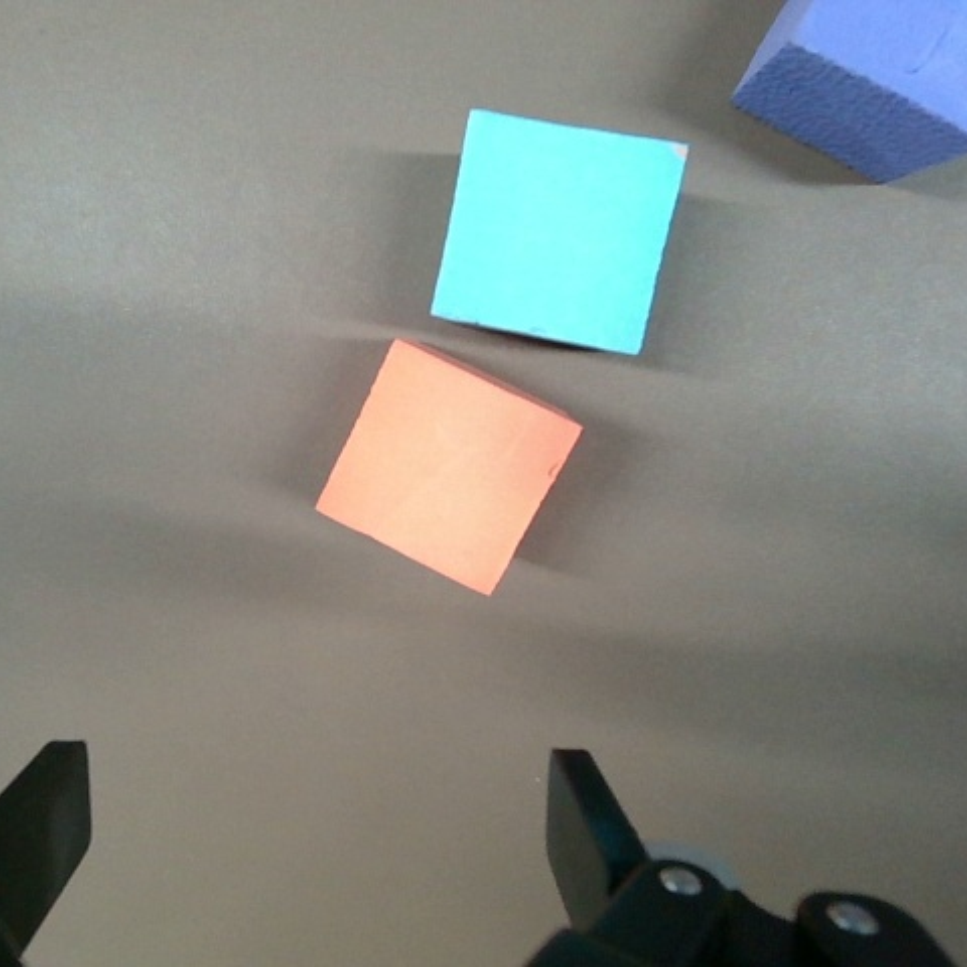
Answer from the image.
The orange block located at (450, 462) width?
=> About 6.0 centimetres
what is distance of the purple block located at (893, 85) to the camera
=> About 20.4 centimetres
